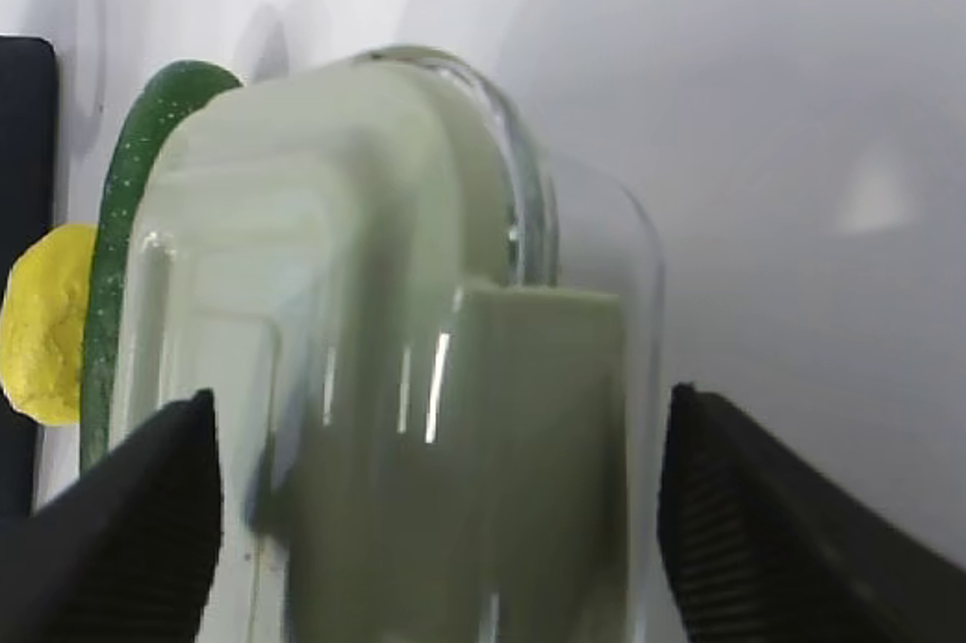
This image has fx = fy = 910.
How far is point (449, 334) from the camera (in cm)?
10.2
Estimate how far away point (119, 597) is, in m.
0.09
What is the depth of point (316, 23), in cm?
24.9
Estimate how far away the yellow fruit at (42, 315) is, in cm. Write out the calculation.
Actual size: about 6.2 cm
Edge pixels: (33, 418), (50, 231)
Size in the image = sqrt((50 - 33)^2 + (418 - 231)^2) = 188 px
Distance from the camera = focal length * actual size / size in the image = 910 * 6.2 / 188 = 30.0 cm
